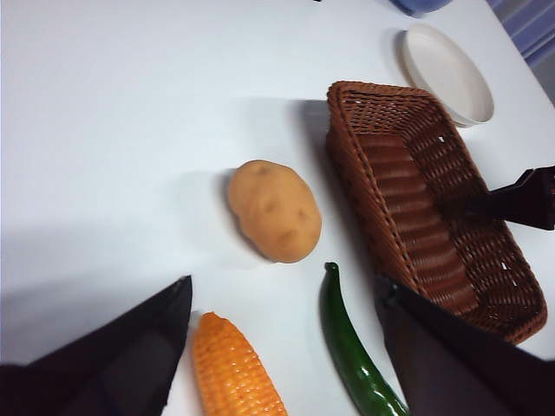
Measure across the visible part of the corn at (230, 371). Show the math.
Physical span ≈ 4.3 cm
Endpoints: (196, 388), (259, 358)
Span in pixels = √((259 − 196)² + (388 − 358)²) = 70 px
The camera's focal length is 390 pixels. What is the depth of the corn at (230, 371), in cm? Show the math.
Depth = focal length × physical span / span in pixels = 390 × 4.3 / 70 = 24.0 cm
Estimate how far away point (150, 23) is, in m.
0.401
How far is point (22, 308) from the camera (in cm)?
24.6
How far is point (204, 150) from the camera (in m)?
0.368
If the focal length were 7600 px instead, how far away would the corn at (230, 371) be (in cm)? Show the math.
Depth = focal length × physical span / span in pixels = 7600 × 4.3 / 70 = 466.9 cm
